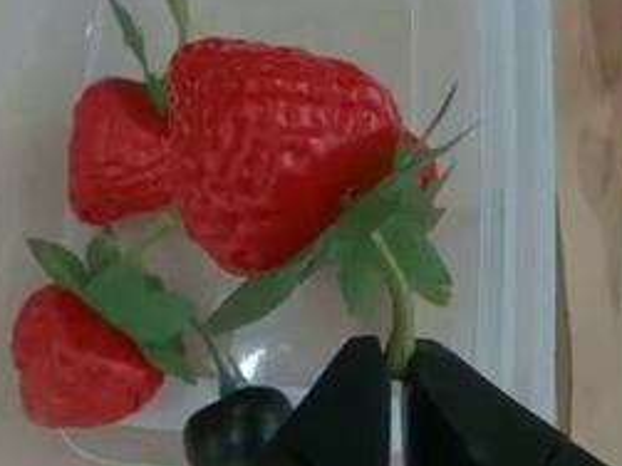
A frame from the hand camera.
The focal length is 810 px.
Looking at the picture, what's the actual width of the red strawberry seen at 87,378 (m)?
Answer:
0.028 m.
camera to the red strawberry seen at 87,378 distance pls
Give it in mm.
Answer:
151 mm.
